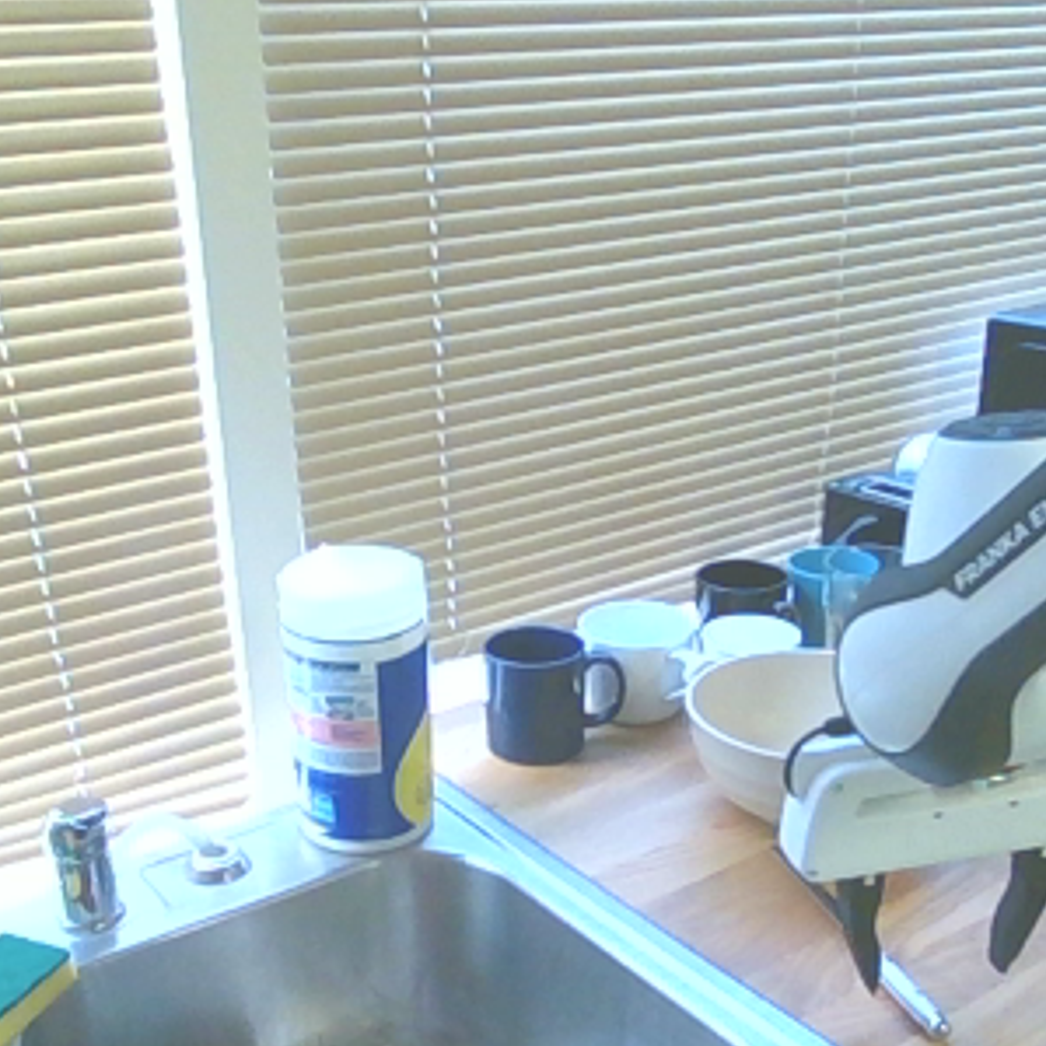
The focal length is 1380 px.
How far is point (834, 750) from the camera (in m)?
0.752
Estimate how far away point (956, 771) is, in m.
0.591
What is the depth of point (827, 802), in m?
0.749
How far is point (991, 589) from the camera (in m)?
0.545
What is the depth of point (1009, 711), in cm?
56.8
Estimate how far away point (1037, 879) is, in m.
0.801
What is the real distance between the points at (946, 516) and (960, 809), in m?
0.182
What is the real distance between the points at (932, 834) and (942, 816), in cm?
1.2
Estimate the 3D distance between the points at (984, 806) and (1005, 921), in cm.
10.5
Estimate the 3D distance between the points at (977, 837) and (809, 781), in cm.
10.9
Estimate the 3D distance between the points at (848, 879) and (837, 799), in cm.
6.3
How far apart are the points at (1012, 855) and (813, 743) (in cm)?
16.2
